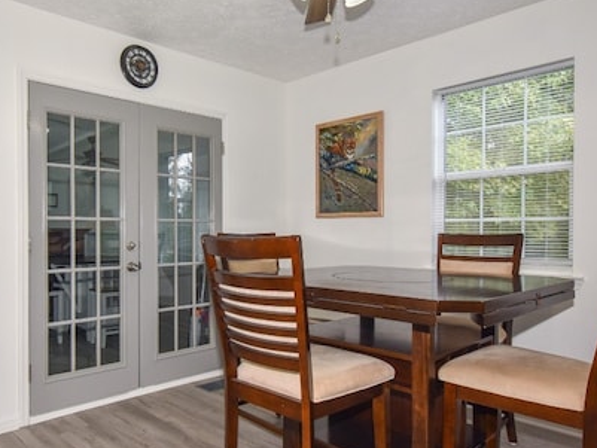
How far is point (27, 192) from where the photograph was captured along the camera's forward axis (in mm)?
2703

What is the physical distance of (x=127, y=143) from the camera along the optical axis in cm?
326

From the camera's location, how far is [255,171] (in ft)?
13.9

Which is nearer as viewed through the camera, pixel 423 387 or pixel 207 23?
pixel 423 387

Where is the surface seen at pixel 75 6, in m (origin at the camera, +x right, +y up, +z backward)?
(-1.35, 1.31, -2.80)

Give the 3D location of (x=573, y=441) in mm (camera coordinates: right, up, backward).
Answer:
(1476, -1188, -2859)

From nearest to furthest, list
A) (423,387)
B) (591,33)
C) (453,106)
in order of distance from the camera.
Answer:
1. (423,387)
2. (591,33)
3. (453,106)

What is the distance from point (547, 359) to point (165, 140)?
108 inches

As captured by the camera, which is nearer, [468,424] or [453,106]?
[468,424]

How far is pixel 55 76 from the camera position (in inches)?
113

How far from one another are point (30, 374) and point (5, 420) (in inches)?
11.1

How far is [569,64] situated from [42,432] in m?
3.75

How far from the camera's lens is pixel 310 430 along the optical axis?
5.06 feet

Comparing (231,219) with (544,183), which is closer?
(544,183)

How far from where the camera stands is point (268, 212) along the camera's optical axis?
4.32 m

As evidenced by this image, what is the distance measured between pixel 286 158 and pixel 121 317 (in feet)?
6.94

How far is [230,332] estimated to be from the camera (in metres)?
1.73

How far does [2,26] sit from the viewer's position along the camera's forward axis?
264cm

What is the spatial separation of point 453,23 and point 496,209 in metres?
1.26

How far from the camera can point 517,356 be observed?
1.90m

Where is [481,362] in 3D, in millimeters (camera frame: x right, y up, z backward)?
(635, -492, -1816)

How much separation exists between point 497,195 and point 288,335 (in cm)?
237

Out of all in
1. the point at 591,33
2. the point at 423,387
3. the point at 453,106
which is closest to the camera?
the point at 423,387
